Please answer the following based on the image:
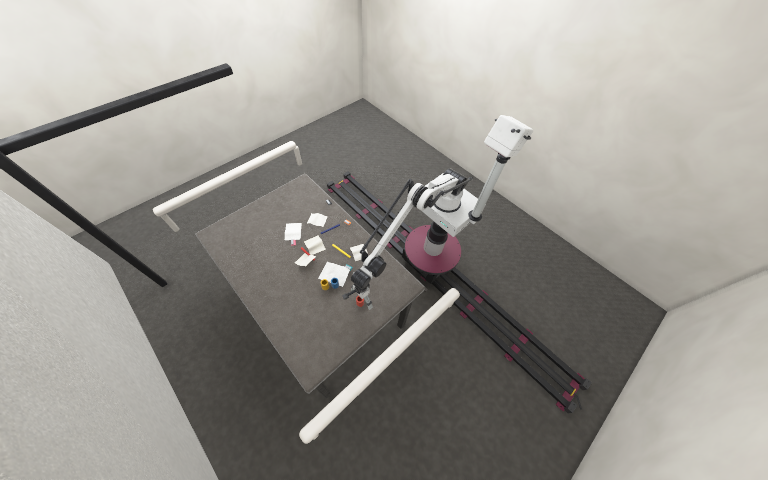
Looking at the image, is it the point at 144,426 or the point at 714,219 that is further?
the point at 714,219

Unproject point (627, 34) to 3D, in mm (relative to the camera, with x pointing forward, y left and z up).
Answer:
(1828, -1460, 1232)

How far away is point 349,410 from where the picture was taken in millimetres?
2099

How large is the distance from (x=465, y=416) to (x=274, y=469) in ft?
4.208

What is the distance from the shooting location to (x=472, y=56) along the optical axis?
2.634 m

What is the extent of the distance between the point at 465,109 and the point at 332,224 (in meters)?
1.898

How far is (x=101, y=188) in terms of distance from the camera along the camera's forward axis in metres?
2.668

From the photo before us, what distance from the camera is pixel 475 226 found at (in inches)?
118.54

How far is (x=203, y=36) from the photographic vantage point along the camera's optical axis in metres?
2.469

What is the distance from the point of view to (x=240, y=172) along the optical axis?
6.732 ft

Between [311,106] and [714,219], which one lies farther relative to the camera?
[311,106]

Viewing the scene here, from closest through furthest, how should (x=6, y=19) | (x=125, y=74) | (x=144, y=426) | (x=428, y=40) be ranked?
1. (x=144, y=426)
2. (x=6, y=19)
3. (x=125, y=74)
4. (x=428, y=40)

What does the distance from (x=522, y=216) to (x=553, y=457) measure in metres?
2.022

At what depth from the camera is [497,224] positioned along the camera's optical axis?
303.6cm

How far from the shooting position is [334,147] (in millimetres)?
3551

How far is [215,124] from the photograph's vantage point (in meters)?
2.990

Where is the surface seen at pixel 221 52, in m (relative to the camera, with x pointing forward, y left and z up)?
(2.629, 1.401, 1.617)

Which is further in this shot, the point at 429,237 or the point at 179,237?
the point at 179,237

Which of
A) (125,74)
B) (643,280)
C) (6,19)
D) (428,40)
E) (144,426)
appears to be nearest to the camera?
(144,426)

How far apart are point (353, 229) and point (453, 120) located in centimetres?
189.2

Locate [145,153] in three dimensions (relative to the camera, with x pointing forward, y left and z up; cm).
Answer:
(272.9, 213.5, 77.4)

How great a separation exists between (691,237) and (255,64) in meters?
3.844

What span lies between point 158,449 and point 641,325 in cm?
325.6
